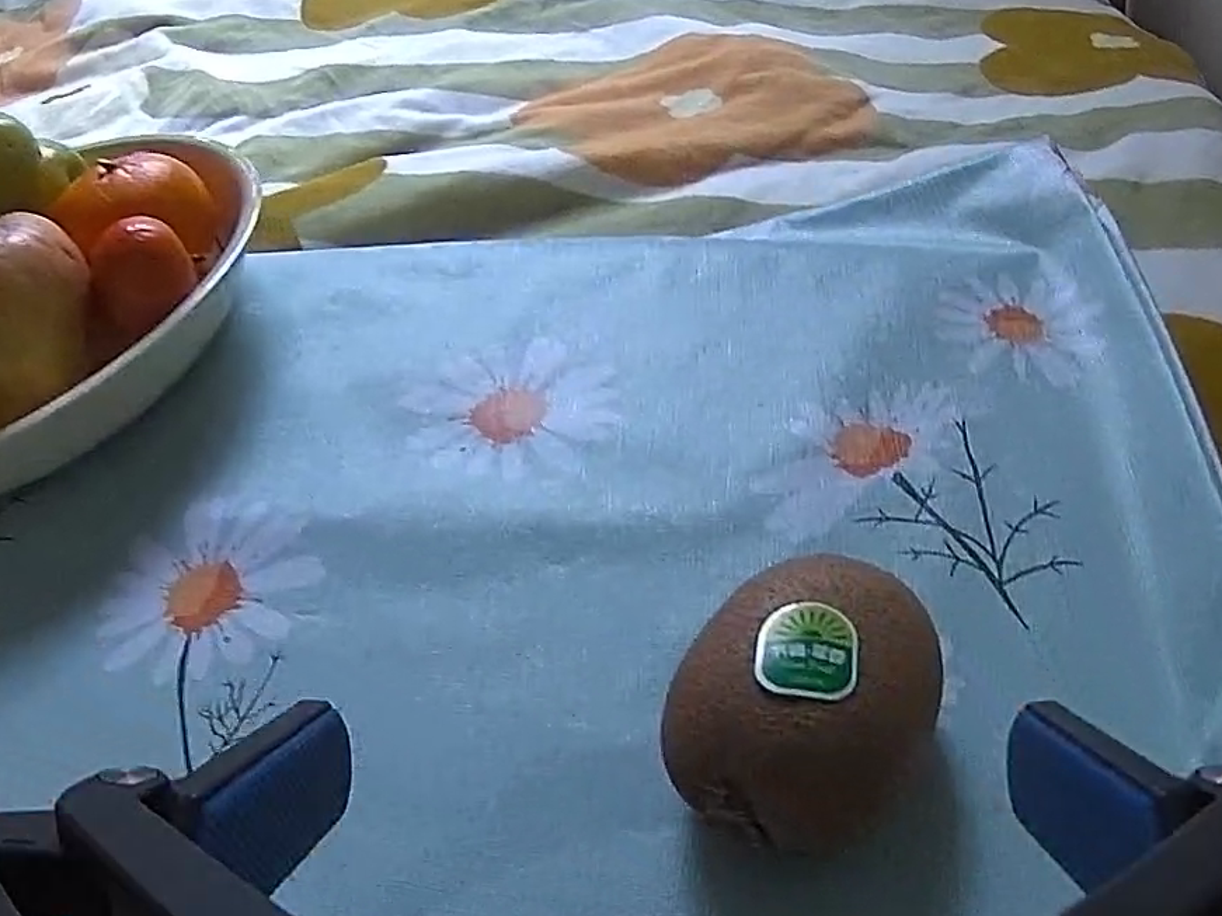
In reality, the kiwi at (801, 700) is 47 mm wide.
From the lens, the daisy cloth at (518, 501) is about 267 mm away.
